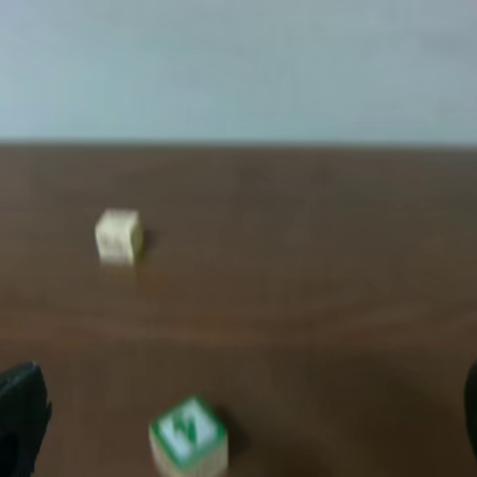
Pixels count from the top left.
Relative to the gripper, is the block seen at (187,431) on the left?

Yes.

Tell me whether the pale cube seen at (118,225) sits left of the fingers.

Yes.

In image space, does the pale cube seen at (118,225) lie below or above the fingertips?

Above.

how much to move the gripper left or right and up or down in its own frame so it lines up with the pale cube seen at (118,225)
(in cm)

Left 11 cm, down 7 cm.

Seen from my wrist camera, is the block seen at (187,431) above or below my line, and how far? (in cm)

Down 11 cm.

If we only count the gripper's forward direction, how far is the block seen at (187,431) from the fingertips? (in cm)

8 cm.

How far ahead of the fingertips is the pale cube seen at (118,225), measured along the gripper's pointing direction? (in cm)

26 cm.

